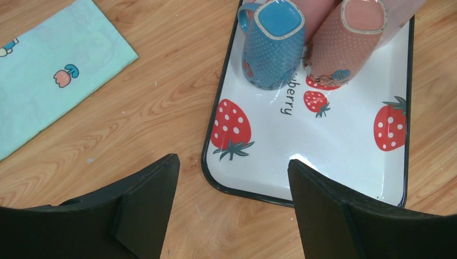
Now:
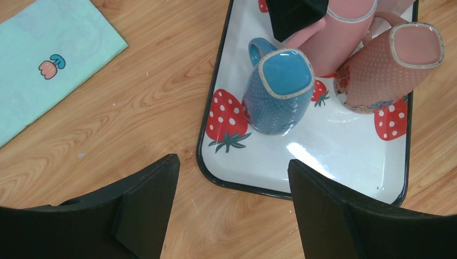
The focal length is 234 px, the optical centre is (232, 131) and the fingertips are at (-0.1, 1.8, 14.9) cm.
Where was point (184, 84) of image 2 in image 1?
[190, 94]
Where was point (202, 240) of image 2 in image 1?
[205, 246]
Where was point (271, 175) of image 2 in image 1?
[273, 183]
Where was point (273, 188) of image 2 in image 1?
[275, 196]
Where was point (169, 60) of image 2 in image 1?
[177, 71]
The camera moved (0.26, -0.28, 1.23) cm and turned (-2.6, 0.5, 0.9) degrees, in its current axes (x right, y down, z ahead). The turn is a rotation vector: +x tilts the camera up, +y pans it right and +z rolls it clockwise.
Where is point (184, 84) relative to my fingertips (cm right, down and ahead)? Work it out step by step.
Same point in image 1: (190, 94)
Lens distortion: small
Without the rotation = (190, 94) rotated by (2.6, -0.5, -0.9) degrees = (187, 84)
Disparity in x = 187 - 184 = 3 px, too small to triangulate
Depth by eye ≈ 33.6 cm
Right of the camera = (x - centre x) · depth / focal length = (184 - 232) · 33.6 / 234 = -6.9 cm
Down from the camera = (y - centre y) · depth / focal length = (84 - 131) · 33.6 / 234 = -6.7 cm
From the fingertips = (right, down, depth) - fingertips = (-6.9, -6.7, 33.6) - (-0.1, 1.8, 14.9) = (-6.8, -8.5, 18.7) cm
Between the fingers? no
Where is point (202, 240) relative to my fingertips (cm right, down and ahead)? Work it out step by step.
Same point in image 1: (205, 246)
Lens distortion: small
Without the rotation = (205, 246) rotated by (2.6, -0.5, -0.9) degrees = (205, 234)
Disparity in y = 234 - 240 = -6 px, too small to triangulate
Depth by eye ≈ 29.5 cm
Right of the camera ≈ -3.8 cm
Down from the camera ≈ 13.9 cm
From the fingertips = (right, down, depth) - fingertips = (-3.8, 13.9, 29.5) - (-0.1, 1.8, 14.9) = (-3.7, 12.1, 14.6) cm
Between the fingers? no
